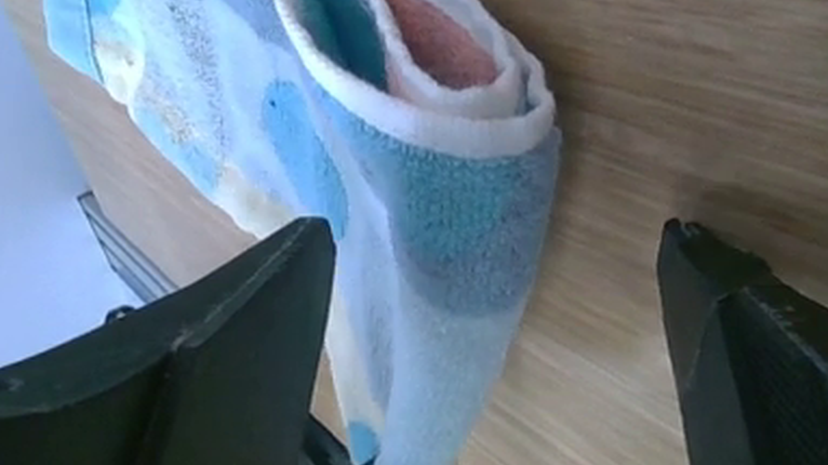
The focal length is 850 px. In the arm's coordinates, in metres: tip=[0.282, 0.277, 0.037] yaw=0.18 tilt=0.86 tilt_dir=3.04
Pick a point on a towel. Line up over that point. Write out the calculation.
Towel: pixel (446, 148)
Going straight down, the gripper lands at: (493, 237)
Offset right in the image ≈ -0.006 m
Offset up in the image ≈ 0.019 m
Image right, in the arm's axes = (cos(yaw), sin(yaw)) = (cos(0.18), sin(0.18)) = (0.984, 0.179)
Image up, in the arm's axes = (-sin(yaw), cos(yaw)) = (-0.179, 0.984)
Move = offset right × image right + offset up × image up = -0.006 × (0.984, 0.179) + 0.019 × (-0.179, 0.984) = (-0.009, 0.018) m
Goal = tip + move = (0.282, 0.277) + (-0.009, 0.018) = (0.273, 0.295) m
Length of the move = √((-0.009)² + 0.018²) = 0.02012 m
Already lined up (within 0.02 m)? 0.02012 ≥ 0.02, so no
